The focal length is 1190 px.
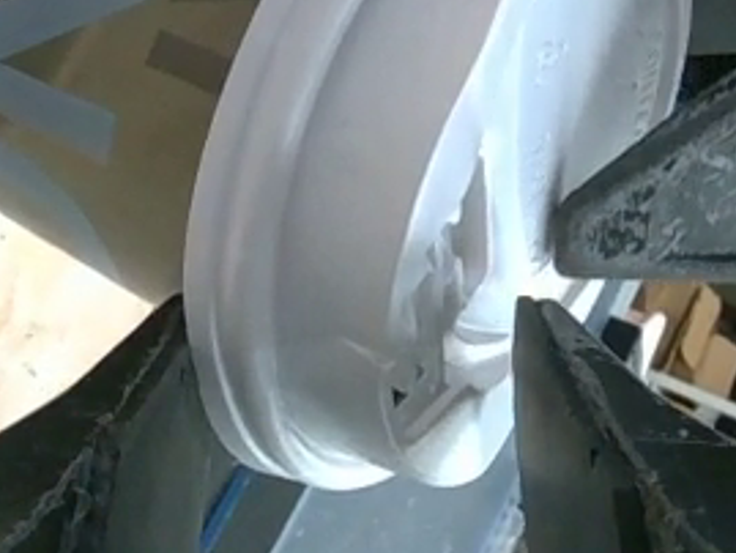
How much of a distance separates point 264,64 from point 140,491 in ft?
0.149

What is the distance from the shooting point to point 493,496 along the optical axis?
729mm

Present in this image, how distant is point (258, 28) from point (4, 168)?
2.22 inches

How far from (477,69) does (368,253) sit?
0.022m

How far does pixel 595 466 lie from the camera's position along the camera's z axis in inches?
3.77

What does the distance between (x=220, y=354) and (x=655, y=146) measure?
0.061 meters

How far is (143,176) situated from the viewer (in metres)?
0.143

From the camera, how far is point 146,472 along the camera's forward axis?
10.1 centimetres

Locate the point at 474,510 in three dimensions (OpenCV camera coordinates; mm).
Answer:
(61, 132, 690)

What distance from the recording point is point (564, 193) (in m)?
0.155

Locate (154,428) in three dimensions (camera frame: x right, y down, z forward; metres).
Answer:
(-0.019, 0.013, 0.107)

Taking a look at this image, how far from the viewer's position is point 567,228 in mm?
153

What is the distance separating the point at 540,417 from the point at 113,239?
0.199 ft

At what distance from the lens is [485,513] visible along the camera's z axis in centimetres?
72.6

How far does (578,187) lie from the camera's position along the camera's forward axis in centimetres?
15.6

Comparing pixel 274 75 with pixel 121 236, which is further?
pixel 121 236

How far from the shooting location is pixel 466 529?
69.1 centimetres

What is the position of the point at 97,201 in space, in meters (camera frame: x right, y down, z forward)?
(-0.034, -0.010, 0.150)

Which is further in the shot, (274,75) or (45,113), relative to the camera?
(45,113)

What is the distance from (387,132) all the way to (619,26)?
45mm
